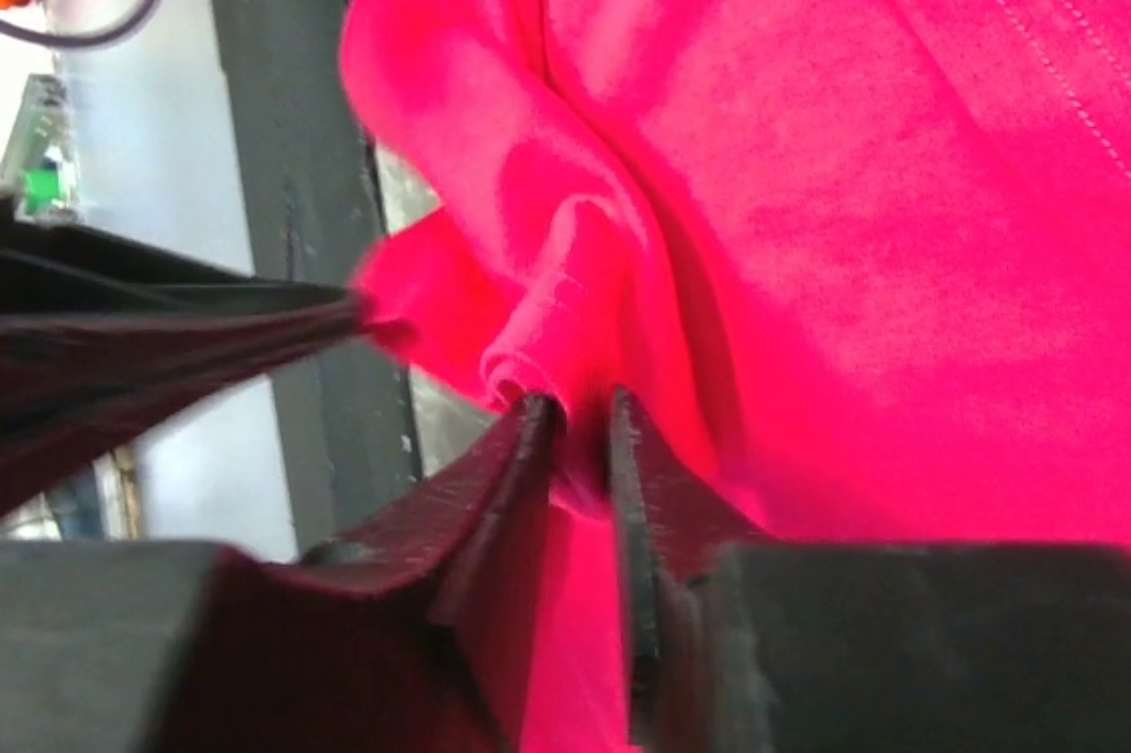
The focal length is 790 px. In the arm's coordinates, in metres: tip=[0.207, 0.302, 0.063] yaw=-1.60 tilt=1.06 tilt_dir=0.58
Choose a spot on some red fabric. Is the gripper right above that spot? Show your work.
Red fabric: at (820, 139)
Going straight down, the gripper lands at: (580, 408)
Gap right in the image ≈ 0.021 m
Gap up in the image ≈ 0.053 m
Image right, in the arm's axes = (cos(yaw), sin(yaw)) = (cos(-1.60), sin(-1.60)) = (-0.029, -1.000)
Image up, in the arm's axes = (-sin(yaw), cos(yaw)) = (1.000, -0.029)
Move = gap right * image right + gap up * image up = 0.021 * (-0.029, -1.000) + 0.053 * (1.000, -0.029) = (0.052, -0.023) m
New position = tip + move = (0.207, 0.302) + (0.052, -0.023) = (0.259, 0.279) m
Distance to move = sqrt(0.052^2 + (-0.023)^2) = 0.057 m
Lined up (within 0.02 m)? 0.057 >= 0.02, so no
